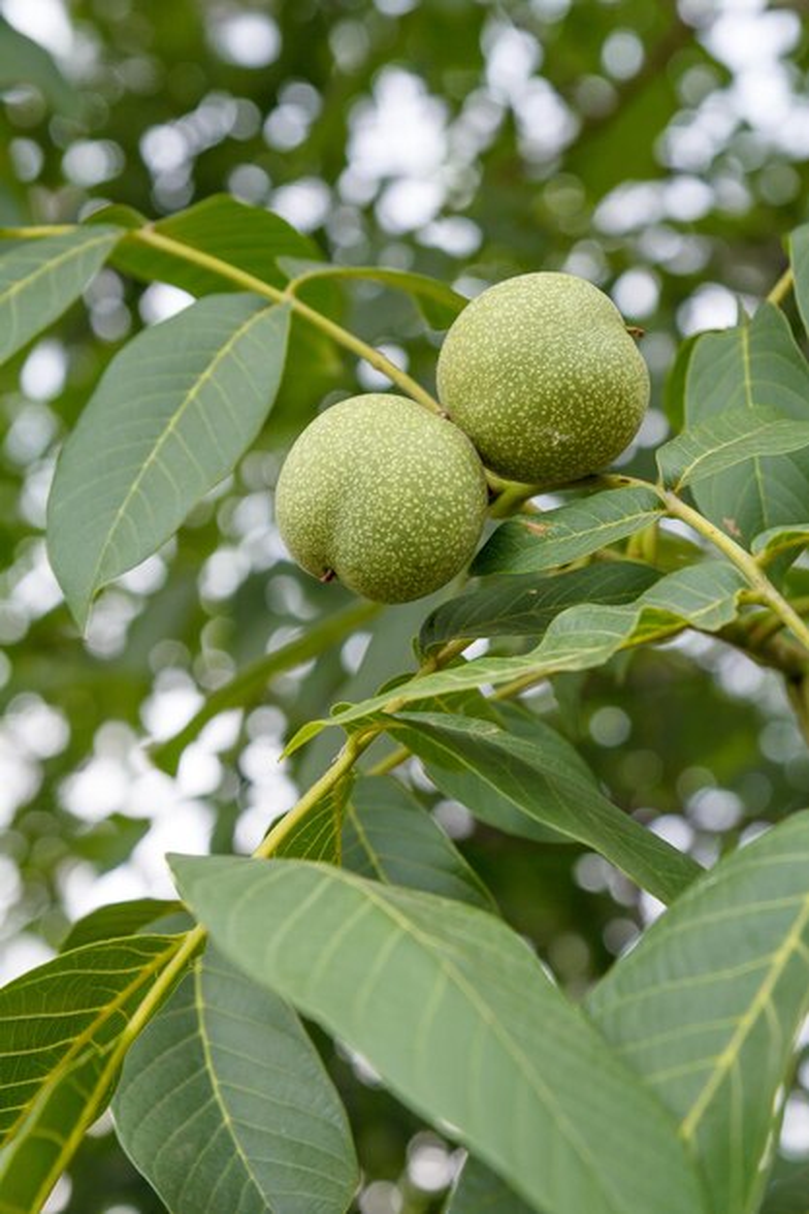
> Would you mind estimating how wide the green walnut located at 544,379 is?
Maybe 44 mm.
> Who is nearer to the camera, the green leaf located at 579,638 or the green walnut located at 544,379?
The green leaf is closer to the camera.
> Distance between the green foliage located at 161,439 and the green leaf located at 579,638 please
My estimate is 134 mm.
